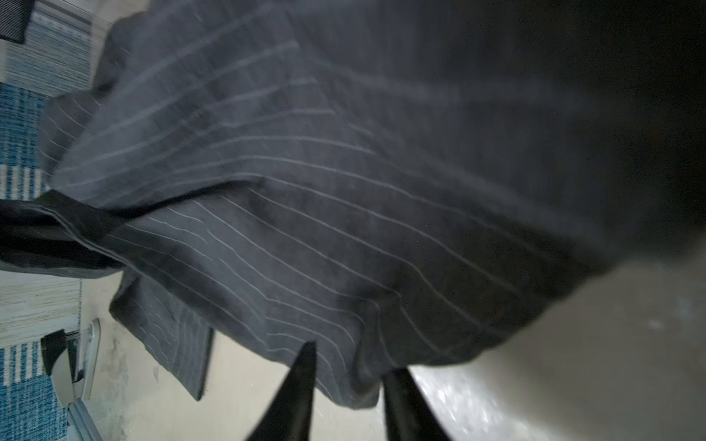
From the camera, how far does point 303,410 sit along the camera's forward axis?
76 millimetres

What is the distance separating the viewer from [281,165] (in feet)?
0.423

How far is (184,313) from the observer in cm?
23.0

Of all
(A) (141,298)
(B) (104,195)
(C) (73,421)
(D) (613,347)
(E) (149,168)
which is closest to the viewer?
(D) (613,347)

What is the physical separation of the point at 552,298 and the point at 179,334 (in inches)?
11.39

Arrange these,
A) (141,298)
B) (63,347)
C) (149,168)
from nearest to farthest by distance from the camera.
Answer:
(149,168)
(141,298)
(63,347)

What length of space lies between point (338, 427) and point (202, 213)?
14.9 centimetres

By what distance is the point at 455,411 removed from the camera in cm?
11.0

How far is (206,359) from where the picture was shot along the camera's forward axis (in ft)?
0.727

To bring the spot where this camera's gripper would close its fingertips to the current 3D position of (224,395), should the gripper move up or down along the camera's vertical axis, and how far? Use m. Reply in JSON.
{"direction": "down", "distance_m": 0.090}

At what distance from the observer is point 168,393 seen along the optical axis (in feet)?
0.881

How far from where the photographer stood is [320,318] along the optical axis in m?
0.132

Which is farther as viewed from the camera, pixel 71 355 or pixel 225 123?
pixel 71 355

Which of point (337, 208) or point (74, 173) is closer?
point (337, 208)

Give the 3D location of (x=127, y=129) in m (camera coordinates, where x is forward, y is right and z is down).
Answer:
(0.139, -0.125, -0.046)

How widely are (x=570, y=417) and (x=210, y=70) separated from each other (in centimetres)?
19.0

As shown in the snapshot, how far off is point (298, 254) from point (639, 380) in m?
0.135

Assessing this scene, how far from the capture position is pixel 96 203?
0.191m

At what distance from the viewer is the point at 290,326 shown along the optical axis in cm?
14.2

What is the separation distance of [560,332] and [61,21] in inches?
34.97

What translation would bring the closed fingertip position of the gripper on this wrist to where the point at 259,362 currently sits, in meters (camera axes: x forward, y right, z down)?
(0.089, -0.065, 0.050)

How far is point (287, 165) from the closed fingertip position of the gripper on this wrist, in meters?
0.088

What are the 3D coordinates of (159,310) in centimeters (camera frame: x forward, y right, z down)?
(26.0, -20.0, 9.1)

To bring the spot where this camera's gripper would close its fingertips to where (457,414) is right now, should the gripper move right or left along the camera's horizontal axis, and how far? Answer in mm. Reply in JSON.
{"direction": "right", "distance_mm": 49}

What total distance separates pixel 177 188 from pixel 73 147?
0.073 m

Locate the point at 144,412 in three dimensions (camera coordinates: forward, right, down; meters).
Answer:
(0.308, -0.254, 0.227)

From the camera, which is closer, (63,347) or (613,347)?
(613,347)
